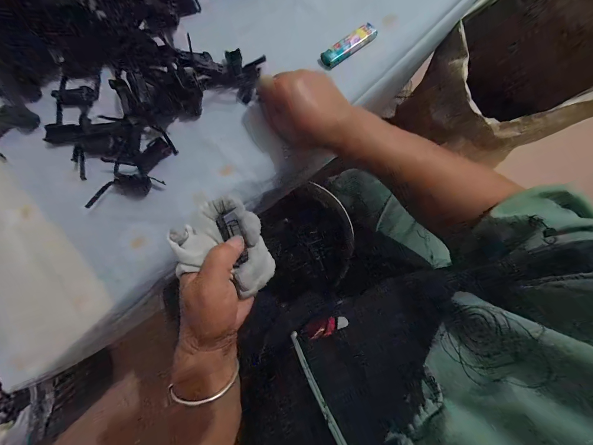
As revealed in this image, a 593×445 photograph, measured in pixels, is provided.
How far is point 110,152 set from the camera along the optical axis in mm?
312

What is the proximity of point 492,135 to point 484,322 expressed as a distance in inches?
12.62

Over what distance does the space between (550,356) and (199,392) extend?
258 millimetres

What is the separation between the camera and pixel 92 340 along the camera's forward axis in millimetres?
284

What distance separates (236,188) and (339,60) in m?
0.214

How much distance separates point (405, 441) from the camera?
155 millimetres

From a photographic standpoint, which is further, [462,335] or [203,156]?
[203,156]

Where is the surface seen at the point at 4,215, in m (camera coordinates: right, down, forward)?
(-0.347, -0.008, 0.302)

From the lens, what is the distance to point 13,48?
1.119 feet

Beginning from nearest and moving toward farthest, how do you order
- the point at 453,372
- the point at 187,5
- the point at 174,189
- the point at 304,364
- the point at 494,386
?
the point at 494,386
the point at 453,372
the point at 304,364
the point at 174,189
the point at 187,5

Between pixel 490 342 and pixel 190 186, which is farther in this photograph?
pixel 190 186

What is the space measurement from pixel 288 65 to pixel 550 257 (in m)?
0.466

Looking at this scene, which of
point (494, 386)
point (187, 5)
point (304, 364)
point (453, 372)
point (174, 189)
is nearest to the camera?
point (494, 386)

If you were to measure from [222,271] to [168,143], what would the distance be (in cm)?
20.6

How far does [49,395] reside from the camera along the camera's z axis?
56.0 centimetres

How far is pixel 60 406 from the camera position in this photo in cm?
57.8

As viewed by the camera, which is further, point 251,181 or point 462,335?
point 251,181

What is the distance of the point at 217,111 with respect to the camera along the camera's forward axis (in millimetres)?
327

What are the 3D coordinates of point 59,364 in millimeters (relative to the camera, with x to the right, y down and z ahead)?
(-253, 152, 272)

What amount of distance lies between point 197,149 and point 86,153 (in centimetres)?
13.3

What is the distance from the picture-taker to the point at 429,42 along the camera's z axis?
0.397 meters

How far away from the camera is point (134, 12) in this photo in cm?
32.5

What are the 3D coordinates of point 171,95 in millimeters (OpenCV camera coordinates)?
(-158, -160, 320)
